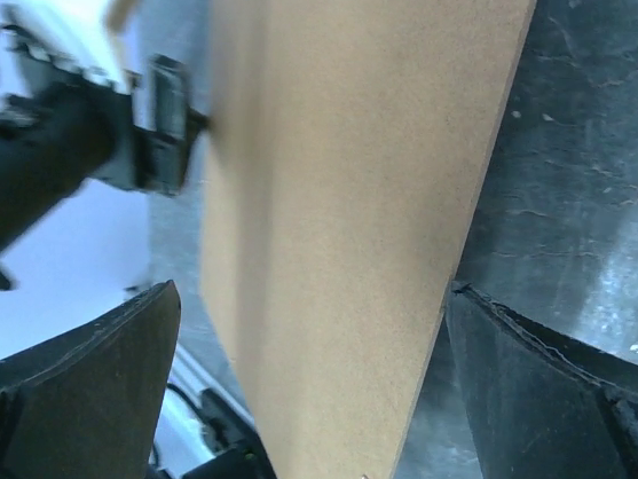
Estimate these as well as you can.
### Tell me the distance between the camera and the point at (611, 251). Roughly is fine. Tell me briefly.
0.19 m or so.

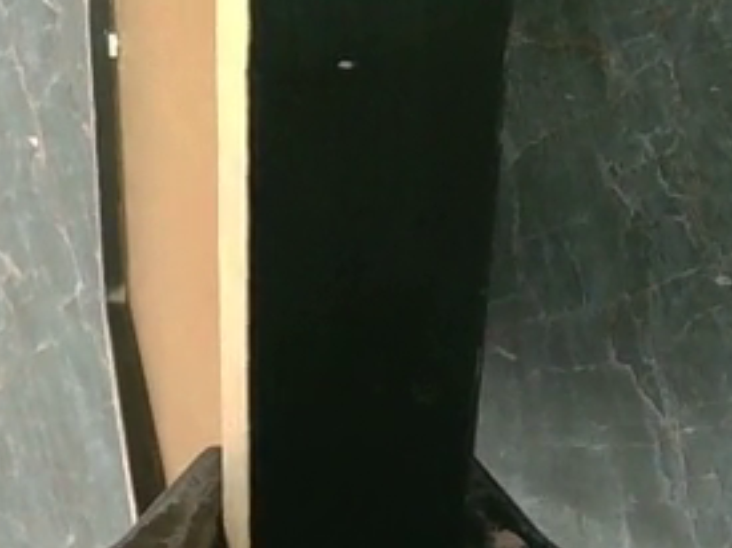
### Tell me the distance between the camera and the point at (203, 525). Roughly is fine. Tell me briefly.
0.11 m or so.

